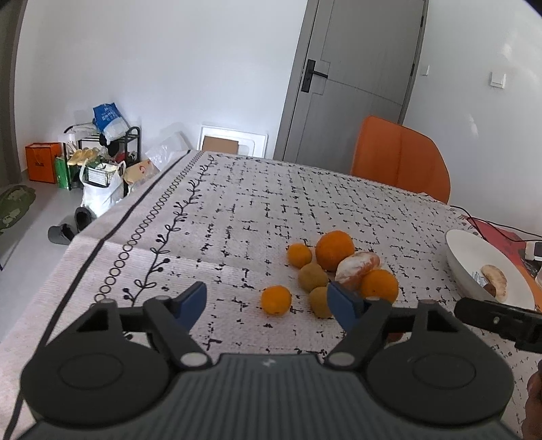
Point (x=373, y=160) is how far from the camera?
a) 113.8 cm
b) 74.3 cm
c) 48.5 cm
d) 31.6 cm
b
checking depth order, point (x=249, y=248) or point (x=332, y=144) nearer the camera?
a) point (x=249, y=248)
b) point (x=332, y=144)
a
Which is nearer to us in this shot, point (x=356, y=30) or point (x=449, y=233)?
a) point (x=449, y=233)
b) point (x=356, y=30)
a
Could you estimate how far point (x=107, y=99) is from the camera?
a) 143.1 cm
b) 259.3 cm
a
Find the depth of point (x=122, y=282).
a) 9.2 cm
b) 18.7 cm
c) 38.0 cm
b
